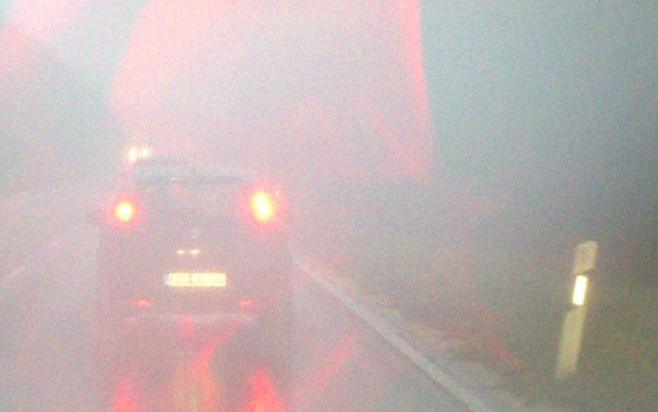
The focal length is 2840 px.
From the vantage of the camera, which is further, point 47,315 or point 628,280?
point 47,315

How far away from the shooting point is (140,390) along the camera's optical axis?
22972 mm

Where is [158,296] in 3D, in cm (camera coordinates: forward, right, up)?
(2302, -138, -73)

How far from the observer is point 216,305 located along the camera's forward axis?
23.0m

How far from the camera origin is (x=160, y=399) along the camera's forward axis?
2297 centimetres

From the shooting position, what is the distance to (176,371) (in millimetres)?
22979

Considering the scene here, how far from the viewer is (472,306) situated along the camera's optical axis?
1907 cm

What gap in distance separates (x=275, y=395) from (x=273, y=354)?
0.35 m

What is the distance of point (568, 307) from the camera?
18.8m

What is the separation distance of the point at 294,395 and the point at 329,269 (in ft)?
3.50

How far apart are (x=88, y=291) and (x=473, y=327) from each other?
4713 millimetres

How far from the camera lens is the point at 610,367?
743 inches

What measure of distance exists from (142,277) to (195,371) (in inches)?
34.4

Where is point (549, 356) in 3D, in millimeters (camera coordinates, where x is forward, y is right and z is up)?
(18953, 1465, -993)

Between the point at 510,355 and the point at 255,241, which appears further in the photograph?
the point at 255,241

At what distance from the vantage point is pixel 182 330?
23.0 metres

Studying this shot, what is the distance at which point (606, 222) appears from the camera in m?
18.9

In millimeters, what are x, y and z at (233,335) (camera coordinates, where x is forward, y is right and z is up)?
(22946, -769, -1032)

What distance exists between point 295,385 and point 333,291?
0.83m

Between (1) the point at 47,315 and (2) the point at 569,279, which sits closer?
(2) the point at 569,279

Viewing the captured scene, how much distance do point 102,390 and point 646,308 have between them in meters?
5.72
